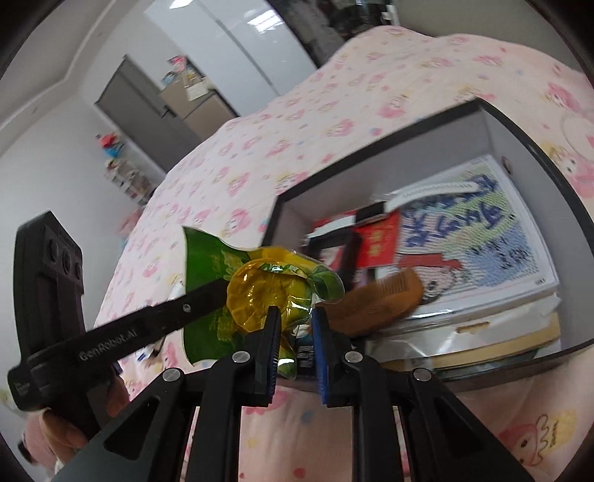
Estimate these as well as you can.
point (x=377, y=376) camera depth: 64 mm
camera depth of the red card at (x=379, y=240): 230 mm
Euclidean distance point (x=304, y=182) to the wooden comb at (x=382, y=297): 177 mm
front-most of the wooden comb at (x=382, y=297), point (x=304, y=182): the wooden comb at (x=382, y=297)
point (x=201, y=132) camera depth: 1879 mm
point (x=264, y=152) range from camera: 645 mm
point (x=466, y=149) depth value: 182 mm
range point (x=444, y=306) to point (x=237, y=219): 447 mm
